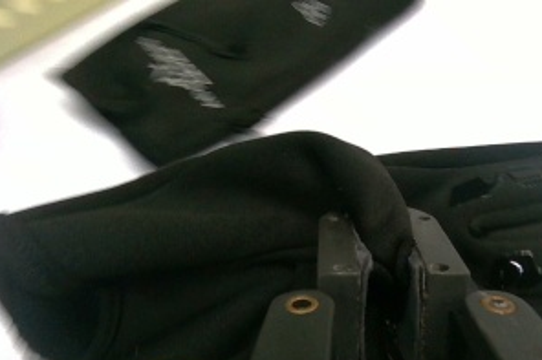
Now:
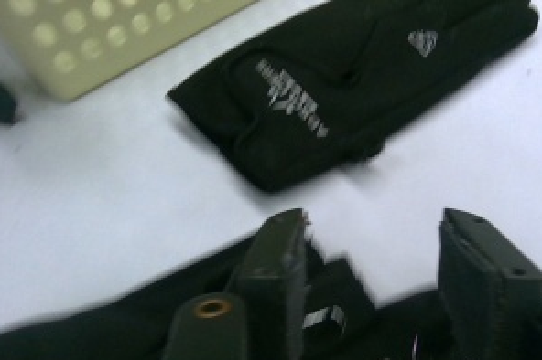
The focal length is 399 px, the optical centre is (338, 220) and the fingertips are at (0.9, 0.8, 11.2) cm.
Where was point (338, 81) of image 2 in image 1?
[227, 54]
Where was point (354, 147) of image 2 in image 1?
[240, 116]
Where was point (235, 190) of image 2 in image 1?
[132, 166]
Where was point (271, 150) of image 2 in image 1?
[163, 125]
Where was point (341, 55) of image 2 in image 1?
[230, 29]
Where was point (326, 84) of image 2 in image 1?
[216, 58]
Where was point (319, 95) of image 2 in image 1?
[209, 69]
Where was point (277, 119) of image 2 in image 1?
[168, 95]
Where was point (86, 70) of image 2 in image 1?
out of view
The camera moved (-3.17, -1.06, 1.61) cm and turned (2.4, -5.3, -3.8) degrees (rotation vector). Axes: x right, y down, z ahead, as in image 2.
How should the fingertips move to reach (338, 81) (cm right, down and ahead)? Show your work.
Match in image 1: (227, 54)
Lens distortion: small
With the camera's turn undone = (227, 54) rotated by (-2.4, 5.3, 3.8) degrees = (278, 71)
Shift in x = 278 - 338 = -60 px
Pixels from centre = 278 - 338 = -60 px
Depth = (focal length * move right - pixels from centre * move ahead) / shift = (399 * (-3.17) - (-60) * 1.61) / (-60) = (-1264.83 - (-96.6)) / (-60) = -1168.23 / (-60) = 19.5 cm
Right of the camera = (x - centre x) * depth / focal length = (338 - 338) * 19.5 / 399 = 0.0 cm
Down from the camera = (y - centre y) * depth / focal length = (81 - 220) * 19.5 / 399 = -6.8 cm
Offset = (right, down, depth) - fingertips = (0.0, -6.8, 19.5) - (0.9, 0.8, 11.2) = (-0.9, -7.6, 8.3) cm
Between the fingers? no
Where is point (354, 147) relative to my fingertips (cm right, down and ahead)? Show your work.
Match in image 1: (240, 116)
Lens distortion: small
With the camera's turn undone = (240, 116) rotated by (-2.4, 5.3, 3.8) degrees = (285, 130)
Shift in x = 285 - 354 = -69 px
Pixels from centre = 285 - 338 = -53 px
Depth = (focal length * move right - pixels from centre * move ahead) / shift = (399 * (-3.17) - (-53) * 1.61) / (-69) = (-1264.83 - (-85.33)) / (-69) = -1179.5 / (-69) = 17.1 cm
Right of the camera = (x - centre x) * depth / focal length = (354 - 338) * 17.1 / 399 = 0.7 cm
Down from the camera = (y - centre y) * depth / focal length = (147 - 220) * 17.1 / 399 = -3.1 cm
Offset = (right, down, depth) - fingertips = (0.7, -3.1, 17.1) - (0.9, 0.8, 11.2) = (-0.2, -3.9, 5.9) cm
Between the fingers? no
